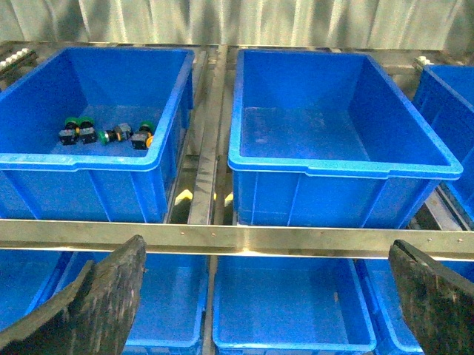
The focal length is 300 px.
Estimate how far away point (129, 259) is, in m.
0.09
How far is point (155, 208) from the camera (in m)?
0.50
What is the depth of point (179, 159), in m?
0.64
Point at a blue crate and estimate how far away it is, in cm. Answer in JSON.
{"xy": [331, 149], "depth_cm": 73.9}
